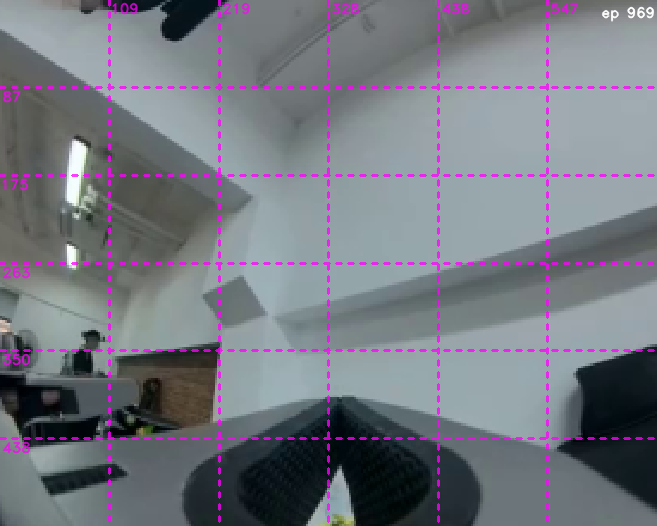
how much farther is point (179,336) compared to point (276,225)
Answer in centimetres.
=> 57
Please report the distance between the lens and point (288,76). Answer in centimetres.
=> 161
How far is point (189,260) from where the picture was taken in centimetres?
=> 248
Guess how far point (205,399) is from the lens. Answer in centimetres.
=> 152
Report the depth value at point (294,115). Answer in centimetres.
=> 189
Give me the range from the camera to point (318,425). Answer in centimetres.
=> 9
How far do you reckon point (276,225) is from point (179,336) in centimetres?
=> 141
